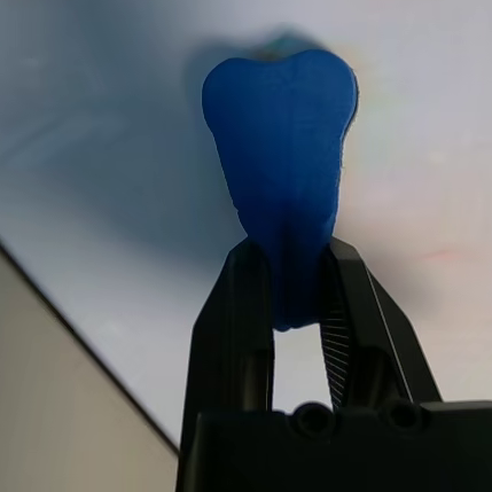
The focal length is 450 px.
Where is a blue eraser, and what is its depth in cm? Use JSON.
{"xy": [279, 115], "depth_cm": 11.0}
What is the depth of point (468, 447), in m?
0.064
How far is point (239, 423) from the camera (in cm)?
6.4
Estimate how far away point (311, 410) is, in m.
0.067
